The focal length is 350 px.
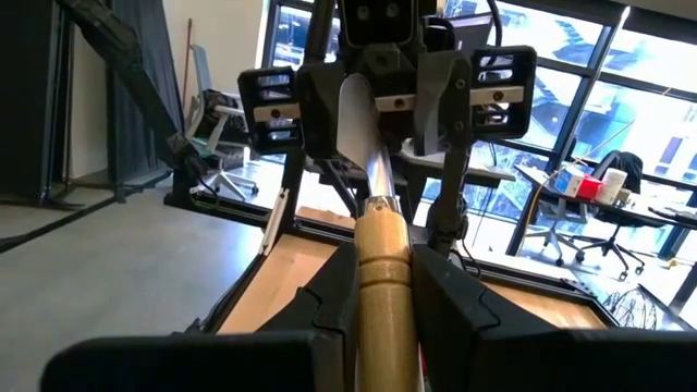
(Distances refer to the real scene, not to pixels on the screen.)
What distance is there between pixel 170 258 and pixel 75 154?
118.9cm

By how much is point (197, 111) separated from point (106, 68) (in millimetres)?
651

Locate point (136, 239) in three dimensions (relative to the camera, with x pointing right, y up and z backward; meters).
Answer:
(-1.291, -0.254, -2.070)

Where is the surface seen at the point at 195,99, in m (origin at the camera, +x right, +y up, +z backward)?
(-1.155, 0.693, -2.538)

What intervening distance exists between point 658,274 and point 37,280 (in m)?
4.588

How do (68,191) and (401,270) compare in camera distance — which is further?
(68,191)

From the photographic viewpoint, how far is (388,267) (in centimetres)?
9.4

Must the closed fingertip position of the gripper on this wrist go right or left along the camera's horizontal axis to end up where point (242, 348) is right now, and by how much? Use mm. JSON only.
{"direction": "left", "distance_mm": 22}

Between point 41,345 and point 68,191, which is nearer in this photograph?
point 41,345

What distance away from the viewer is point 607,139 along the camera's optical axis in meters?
3.541

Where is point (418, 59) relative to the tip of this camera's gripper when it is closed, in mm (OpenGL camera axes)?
(25, 96, -92)

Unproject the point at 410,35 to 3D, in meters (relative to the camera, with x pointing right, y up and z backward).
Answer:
(0.035, 0.103, -0.225)

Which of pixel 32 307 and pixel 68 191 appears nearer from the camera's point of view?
pixel 32 307

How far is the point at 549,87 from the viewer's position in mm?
3480

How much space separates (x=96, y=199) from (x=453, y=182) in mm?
2569

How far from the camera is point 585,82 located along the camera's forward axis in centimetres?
341.1

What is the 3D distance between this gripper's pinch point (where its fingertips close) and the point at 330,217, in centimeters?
82.6

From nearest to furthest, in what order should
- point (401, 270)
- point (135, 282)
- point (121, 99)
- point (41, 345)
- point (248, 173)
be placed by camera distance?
point (401, 270), point (41, 345), point (135, 282), point (121, 99), point (248, 173)

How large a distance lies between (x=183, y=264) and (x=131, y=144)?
1.179 metres

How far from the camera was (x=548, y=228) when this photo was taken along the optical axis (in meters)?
3.380

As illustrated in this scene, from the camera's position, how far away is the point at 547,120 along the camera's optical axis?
3.567 meters

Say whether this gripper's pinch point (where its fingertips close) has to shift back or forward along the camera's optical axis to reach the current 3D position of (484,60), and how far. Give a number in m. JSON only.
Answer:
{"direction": "forward", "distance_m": 0.103}

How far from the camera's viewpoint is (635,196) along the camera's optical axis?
2.313m

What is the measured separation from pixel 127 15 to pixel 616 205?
11.014 feet

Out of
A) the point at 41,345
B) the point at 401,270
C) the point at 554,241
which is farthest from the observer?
the point at 554,241

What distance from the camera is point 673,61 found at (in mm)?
3288

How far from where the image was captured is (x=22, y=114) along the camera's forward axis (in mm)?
2056
